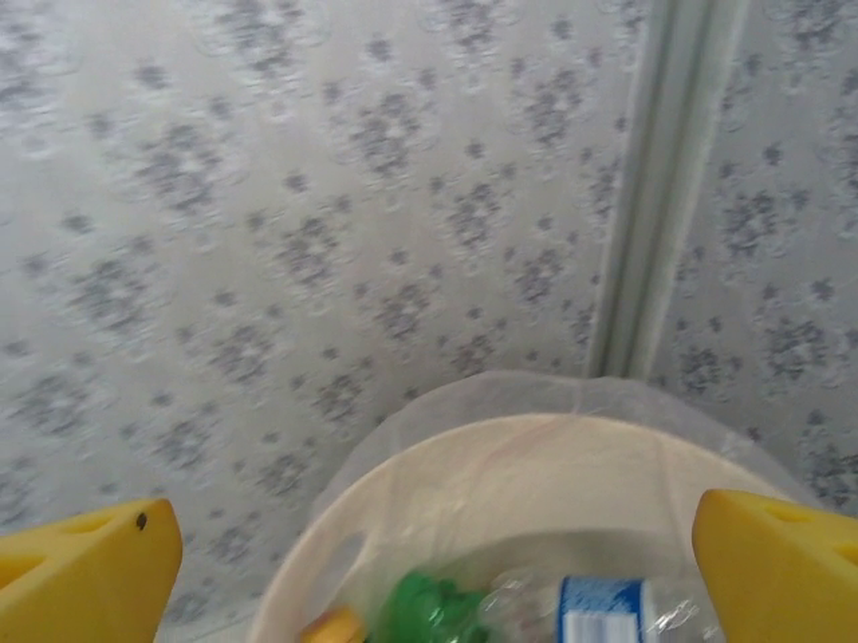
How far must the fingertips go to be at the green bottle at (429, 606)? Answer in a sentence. Distance from the claw tips to the green bottle at (429, 606) is estimated at 237 millimetres.
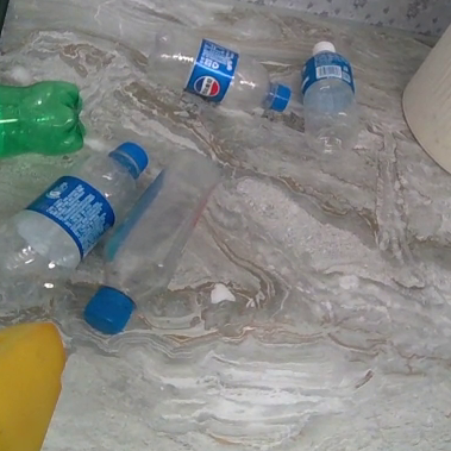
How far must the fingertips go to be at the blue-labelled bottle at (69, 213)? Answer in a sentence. Distance from the claw tips to the blue-labelled bottle at (69, 213) is estimated at 286 millimetres.
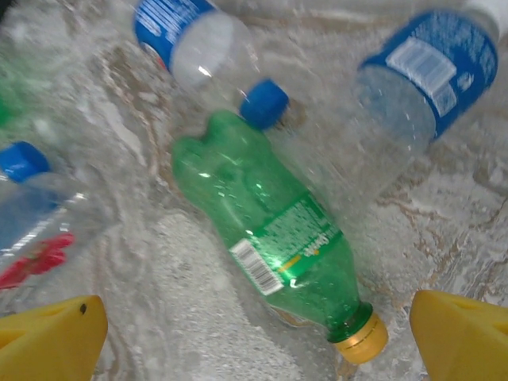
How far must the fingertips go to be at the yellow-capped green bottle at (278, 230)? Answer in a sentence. Distance from the claw tips to the yellow-capped green bottle at (278, 230) is estimated at 65 millimetres.
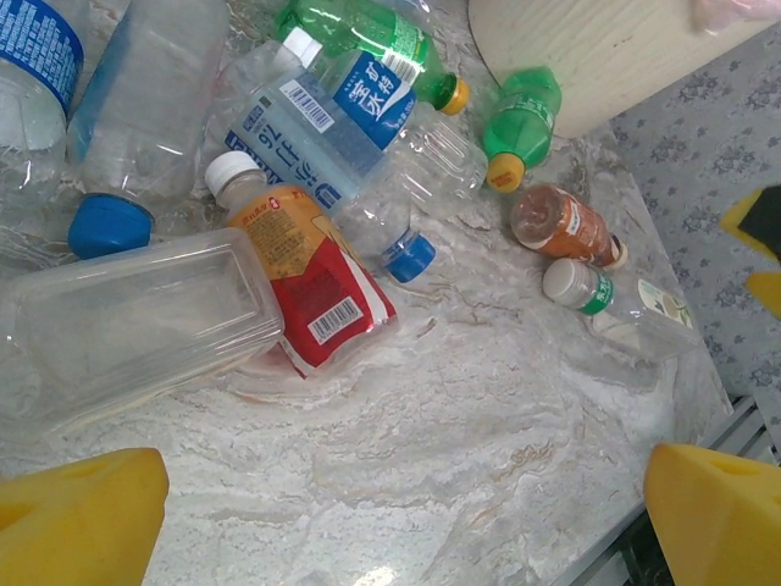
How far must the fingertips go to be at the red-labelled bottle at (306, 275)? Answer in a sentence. Distance from the claw tips to the red-labelled bottle at (306, 275) is estimated at 151 millimetres.
